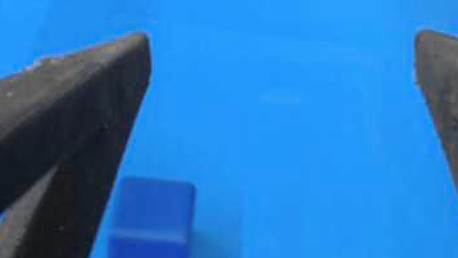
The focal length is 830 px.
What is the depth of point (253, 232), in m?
0.47
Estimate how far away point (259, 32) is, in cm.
60.7
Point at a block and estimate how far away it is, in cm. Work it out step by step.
Pixel: (152, 229)
Edges: (112, 230), (190, 236)
Apparent span = √((190 − 112)² + (236 − 230)²) = 78 px
Actual span ≈ 3.7 cm
Depth = focal length × actual span ÷ apparent span = 830 × 3.7 ÷ 78 = 39.4 cm
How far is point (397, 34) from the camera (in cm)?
62.9
